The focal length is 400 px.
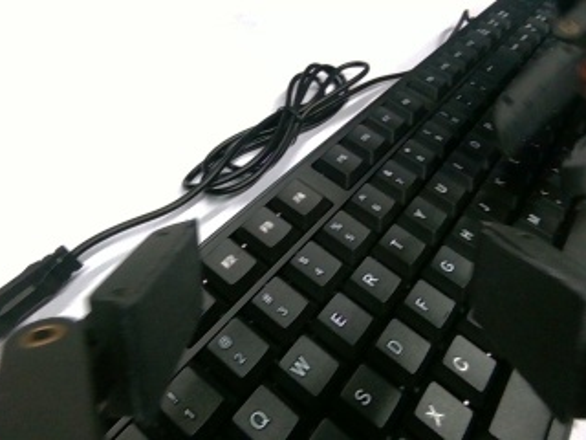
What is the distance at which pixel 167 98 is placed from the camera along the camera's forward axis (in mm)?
215

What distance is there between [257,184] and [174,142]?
0.048 meters

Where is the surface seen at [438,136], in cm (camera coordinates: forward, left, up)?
(18.4, -6.8, 3.9)

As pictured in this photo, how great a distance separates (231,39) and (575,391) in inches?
10.12

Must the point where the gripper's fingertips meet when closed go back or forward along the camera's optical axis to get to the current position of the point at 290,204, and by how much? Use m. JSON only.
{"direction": "forward", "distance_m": 0.037}

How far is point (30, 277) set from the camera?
0.442 ft

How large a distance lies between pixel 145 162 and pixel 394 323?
0.131 m

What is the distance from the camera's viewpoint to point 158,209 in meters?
0.157

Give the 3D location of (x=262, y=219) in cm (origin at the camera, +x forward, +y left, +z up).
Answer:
(14.4, 1.1, 0.0)

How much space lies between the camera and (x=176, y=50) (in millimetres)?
244

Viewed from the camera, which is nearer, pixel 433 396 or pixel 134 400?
pixel 134 400

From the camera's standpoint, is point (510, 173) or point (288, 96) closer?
point (510, 173)

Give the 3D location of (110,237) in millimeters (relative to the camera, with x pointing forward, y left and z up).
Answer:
(159, 73, -7)

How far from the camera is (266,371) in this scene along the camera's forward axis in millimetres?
116

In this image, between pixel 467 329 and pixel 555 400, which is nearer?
pixel 555 400

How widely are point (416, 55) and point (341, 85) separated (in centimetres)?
8.8

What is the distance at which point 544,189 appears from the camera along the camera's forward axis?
17.1 centimetres

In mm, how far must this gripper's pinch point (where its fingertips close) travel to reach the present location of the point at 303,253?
27

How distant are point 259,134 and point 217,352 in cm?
11.2

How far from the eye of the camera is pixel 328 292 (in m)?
0.133

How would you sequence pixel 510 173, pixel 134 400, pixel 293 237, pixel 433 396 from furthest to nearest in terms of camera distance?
1. pixel 510 173
2. pixel 293 237
3. pixel 433 396
4. pixel 134 400

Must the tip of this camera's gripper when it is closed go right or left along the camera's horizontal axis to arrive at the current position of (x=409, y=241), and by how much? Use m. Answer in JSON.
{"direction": "right", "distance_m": 0.030}

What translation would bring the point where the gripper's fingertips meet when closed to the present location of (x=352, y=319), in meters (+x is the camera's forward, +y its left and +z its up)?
(0.013, -0.006, -0.025)

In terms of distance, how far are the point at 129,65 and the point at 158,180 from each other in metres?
0.094

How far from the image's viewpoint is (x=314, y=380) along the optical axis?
0.371 ft

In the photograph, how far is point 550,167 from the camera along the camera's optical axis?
0.592 ft

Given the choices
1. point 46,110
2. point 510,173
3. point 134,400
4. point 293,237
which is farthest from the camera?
point 46,110
